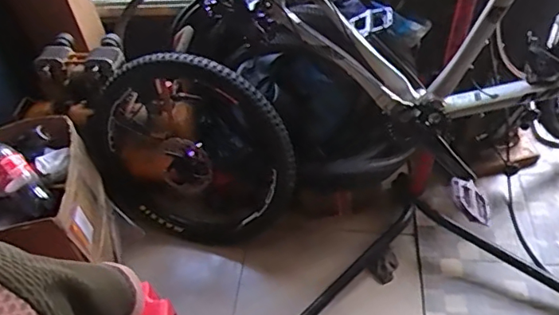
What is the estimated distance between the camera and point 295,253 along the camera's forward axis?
1.715 meters

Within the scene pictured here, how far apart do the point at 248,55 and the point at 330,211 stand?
579mm

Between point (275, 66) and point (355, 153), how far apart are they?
389mm

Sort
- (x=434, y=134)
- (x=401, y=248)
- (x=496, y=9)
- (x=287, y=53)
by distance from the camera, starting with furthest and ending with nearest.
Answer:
(x=401, y=248), (x=287, y=53), (x=434, y=134), (x=496, y=9)

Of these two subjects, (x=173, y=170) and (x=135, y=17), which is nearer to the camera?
(x=173, y=170)

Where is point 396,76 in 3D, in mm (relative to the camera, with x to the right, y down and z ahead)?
(256, -177, 1135)

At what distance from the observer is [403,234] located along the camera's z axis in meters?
1.766

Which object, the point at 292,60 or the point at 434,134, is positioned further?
the point at 292,60

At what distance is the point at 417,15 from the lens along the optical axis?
5.285 feet

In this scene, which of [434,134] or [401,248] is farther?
[401,248]

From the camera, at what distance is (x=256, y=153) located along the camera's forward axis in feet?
5.561

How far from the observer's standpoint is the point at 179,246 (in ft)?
5.911

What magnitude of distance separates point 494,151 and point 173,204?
1162 mm

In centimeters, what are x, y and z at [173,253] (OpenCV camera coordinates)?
(-36.2, 32.5, 179.9)

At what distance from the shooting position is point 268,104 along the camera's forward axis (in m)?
1.457

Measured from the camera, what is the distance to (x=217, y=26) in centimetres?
167.6

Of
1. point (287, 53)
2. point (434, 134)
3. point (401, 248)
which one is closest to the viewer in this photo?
point (434, 134)

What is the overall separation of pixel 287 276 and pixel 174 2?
40.32 inches

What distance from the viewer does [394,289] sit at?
1.639 m

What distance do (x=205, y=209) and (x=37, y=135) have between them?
2.068 ft

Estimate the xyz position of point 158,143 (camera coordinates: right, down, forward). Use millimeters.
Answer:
(-377, -42, 1635)

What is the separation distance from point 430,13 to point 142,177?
1088mm

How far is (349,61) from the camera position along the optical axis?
100.3 centimetres
